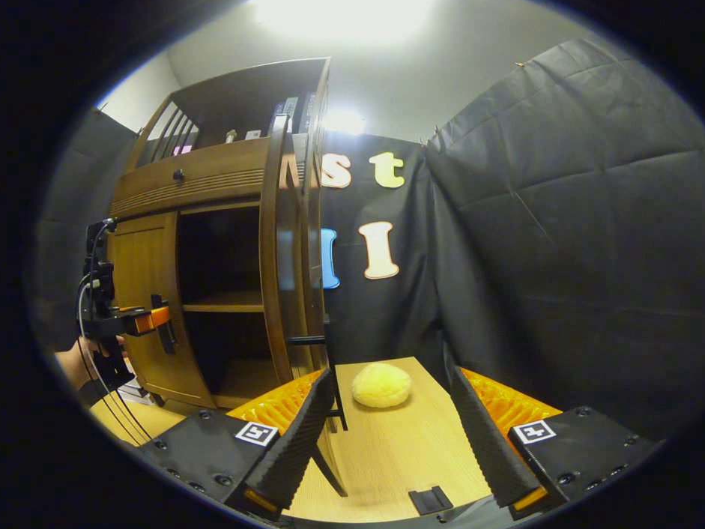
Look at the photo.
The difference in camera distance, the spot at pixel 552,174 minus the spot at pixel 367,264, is -67.4 cm.
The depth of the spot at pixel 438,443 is 32.7 cm.
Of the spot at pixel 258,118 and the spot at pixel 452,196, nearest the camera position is the spot at pixel 258,118.
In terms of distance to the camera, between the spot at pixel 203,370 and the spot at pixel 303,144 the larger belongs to the spot at pixel 203,370.
